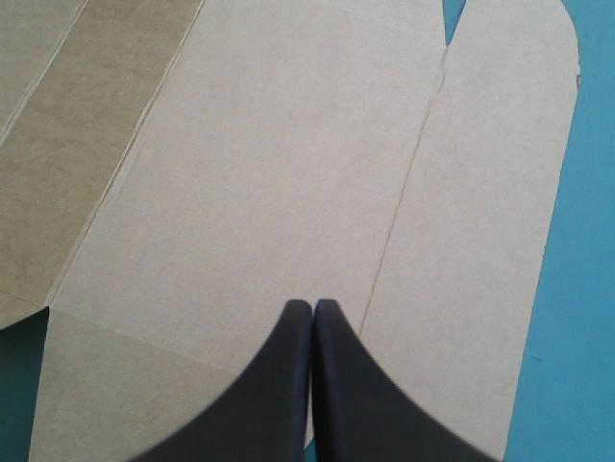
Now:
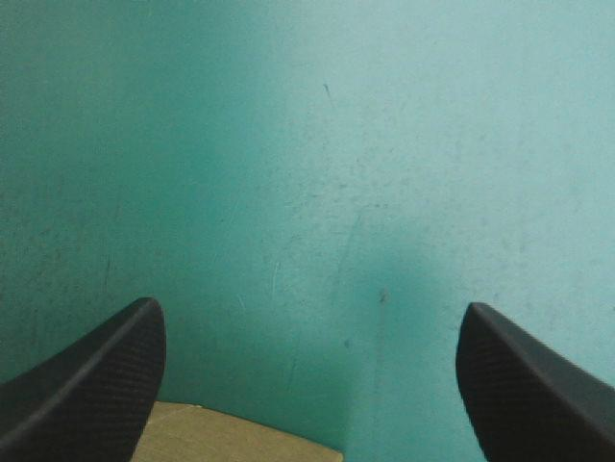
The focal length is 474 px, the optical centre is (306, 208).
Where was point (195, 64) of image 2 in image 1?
out of view
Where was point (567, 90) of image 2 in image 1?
out of view
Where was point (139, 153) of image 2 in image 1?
out of view
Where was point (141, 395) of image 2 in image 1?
on the gripper
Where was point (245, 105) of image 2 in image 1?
out of view
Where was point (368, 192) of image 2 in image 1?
out of view
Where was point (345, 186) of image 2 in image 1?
out of view
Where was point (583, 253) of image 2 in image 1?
out of view
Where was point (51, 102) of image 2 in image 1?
out of view
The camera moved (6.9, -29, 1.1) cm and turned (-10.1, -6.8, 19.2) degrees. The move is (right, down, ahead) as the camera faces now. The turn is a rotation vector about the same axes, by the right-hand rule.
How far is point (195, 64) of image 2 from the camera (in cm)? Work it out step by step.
Same point in image 1: out of view, so can't triangulate
Depth: about 34.9 cm
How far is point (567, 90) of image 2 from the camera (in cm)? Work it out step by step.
Same point in image 1: out of view, so can't triangulate
Depth: about 30.1 cm
